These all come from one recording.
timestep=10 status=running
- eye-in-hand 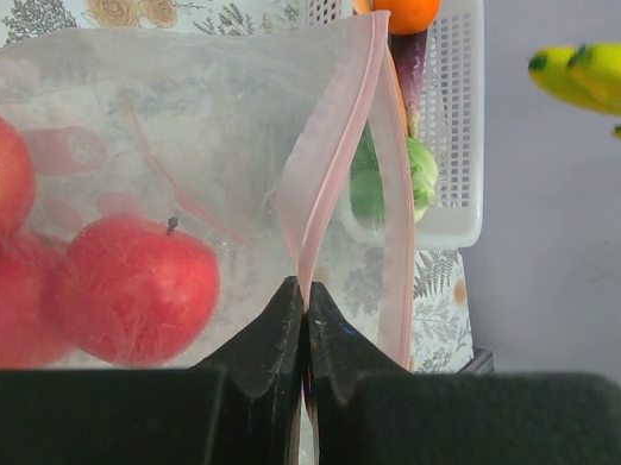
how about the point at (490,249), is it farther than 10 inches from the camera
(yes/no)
yes

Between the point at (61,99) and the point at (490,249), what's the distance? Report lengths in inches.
26.0 inches

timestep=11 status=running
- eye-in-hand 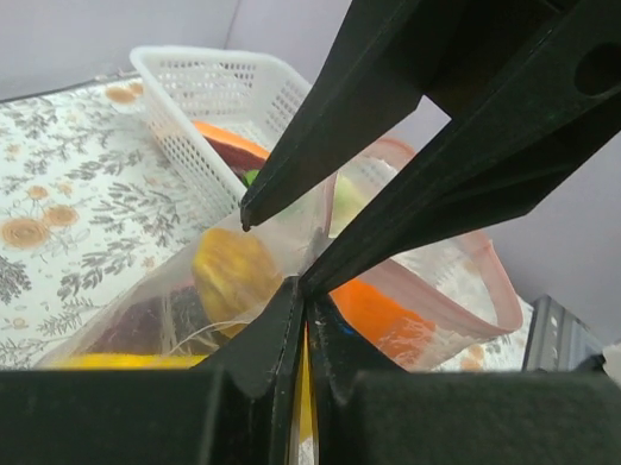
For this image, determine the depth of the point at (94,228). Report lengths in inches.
18.9 inches

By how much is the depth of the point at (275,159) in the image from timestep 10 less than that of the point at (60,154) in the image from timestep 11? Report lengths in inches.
2.9 inches

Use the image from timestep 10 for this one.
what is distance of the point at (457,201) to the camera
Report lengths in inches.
23.3 inches

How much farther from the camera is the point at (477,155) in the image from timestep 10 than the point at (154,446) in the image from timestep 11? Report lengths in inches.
21.7 inches

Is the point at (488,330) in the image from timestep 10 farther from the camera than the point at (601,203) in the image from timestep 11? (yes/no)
yes

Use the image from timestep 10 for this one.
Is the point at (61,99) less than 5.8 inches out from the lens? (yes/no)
no

